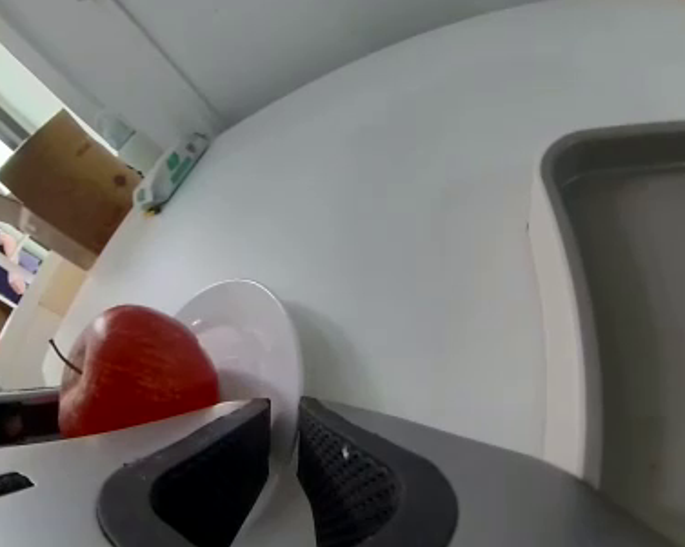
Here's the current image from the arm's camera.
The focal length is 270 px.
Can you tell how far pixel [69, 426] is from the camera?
The camera is 3.2 inches from pixel [69, 426].
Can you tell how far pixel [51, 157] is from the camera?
The camera is 19.5 inches from pixel [51, 157].
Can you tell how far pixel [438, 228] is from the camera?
The camera is 5.8 inches from pixel [438, 228].
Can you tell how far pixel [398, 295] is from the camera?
The camera is 5.4 inches from pixel [398, 295].
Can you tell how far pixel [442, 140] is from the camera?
The camera is 7.1 inches from pixel [442, 140].
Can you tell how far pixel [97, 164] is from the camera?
The camera is 25.4 inches from pixel [97, 164].
